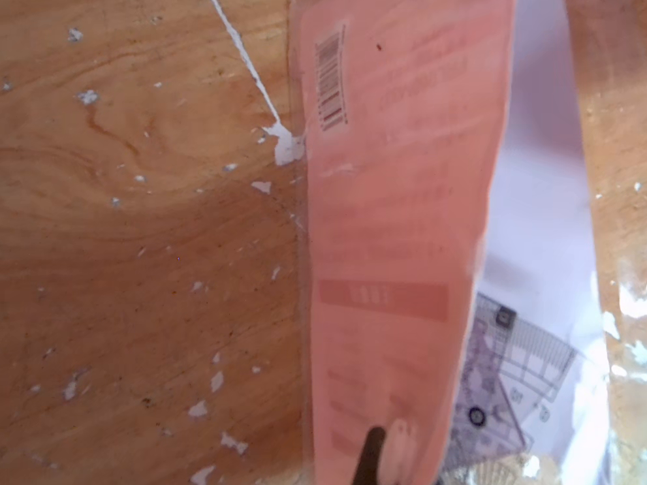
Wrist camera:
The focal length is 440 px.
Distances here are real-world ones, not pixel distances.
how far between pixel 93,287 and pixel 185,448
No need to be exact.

5 cm.

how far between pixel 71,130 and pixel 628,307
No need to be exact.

19 cm.

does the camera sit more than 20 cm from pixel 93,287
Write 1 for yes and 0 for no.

0

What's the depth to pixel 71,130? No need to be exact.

14 cm.

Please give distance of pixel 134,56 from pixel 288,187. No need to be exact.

6 cm.

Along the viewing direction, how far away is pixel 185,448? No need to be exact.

13 cm.

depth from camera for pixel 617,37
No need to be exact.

15 cm.

